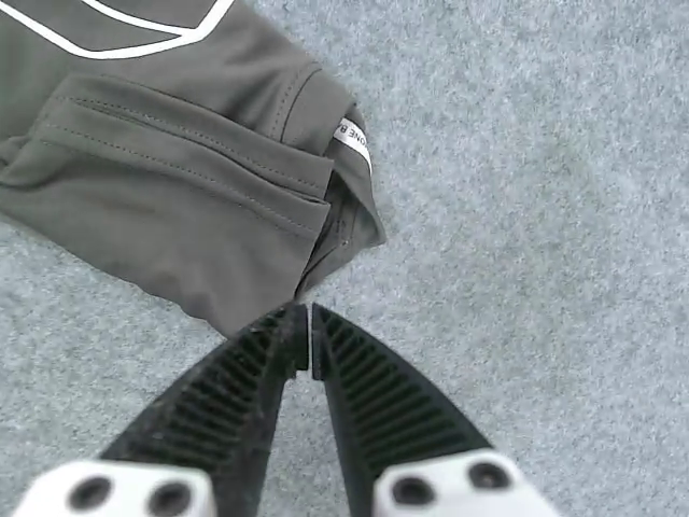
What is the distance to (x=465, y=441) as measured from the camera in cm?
8.5

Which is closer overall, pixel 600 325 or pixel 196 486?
pixel 196 486

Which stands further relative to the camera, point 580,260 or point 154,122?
point 580,260

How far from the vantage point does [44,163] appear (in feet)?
0.668

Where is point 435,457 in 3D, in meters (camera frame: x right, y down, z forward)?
(0.016, 0.034, 0.081)

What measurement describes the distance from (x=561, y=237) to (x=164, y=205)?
0.216 metres

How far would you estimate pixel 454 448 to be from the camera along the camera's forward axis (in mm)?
83

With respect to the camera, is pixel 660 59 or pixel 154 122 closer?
pixel 154 122

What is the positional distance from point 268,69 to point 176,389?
6.37 inches

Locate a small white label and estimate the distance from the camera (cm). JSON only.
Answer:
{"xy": [352, 141], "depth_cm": 22.5}

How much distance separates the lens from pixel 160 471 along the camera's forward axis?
7.6cm

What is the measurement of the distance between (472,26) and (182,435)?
226mm

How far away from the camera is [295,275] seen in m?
0.235

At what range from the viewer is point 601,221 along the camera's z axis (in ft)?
0.941

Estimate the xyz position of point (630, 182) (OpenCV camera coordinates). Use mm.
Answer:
(169, -41, 285)

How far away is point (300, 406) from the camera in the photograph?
0.873 ft

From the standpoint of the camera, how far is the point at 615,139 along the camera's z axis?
0.275 metres

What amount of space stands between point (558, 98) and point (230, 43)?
16.9cm
